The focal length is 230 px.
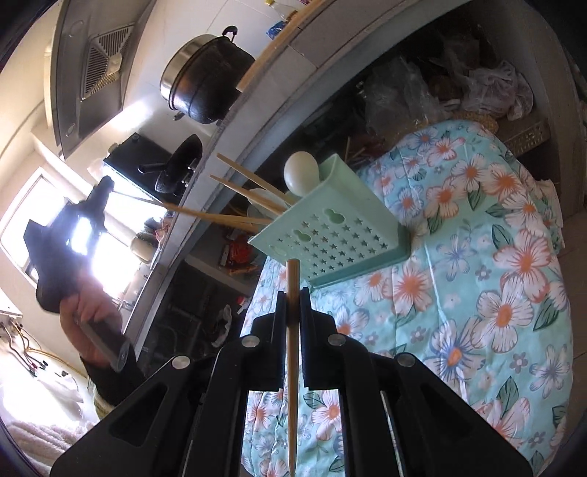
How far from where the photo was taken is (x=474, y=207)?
200 mm

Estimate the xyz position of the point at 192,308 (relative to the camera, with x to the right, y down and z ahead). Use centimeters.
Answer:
(-67.9, 45.6, 140.8)

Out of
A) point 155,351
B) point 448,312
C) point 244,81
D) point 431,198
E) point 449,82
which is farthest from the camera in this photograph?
point 155,351

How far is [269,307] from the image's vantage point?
0.467 meters

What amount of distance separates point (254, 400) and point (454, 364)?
31.3cm

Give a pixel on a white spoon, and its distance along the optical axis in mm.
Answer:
[301,172], 270 mm

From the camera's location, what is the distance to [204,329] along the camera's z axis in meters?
1.371

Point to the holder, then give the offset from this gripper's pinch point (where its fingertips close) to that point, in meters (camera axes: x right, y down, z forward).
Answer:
(330, 235), offset (0.047, -0.046, 0.145)

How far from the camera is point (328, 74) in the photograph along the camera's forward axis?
267 millimetres

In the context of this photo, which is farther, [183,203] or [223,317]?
[223,317]

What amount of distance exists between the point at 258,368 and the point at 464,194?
29.1cm

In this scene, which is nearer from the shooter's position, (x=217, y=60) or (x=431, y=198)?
(x=431, y=198)

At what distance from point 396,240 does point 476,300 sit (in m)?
0.124

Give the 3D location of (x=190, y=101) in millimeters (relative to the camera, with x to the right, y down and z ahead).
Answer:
(-281, -397, 499)

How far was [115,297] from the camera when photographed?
129.9 cm

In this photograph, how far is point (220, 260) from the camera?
3.555ft

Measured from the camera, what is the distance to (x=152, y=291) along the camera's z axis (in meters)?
1.029

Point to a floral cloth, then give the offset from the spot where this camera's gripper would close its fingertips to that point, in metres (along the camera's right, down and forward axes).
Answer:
(477, 293), offset (0.180, 0.013, 0.031)

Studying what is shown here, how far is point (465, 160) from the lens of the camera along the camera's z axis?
235mm

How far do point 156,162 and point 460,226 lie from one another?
1422mm
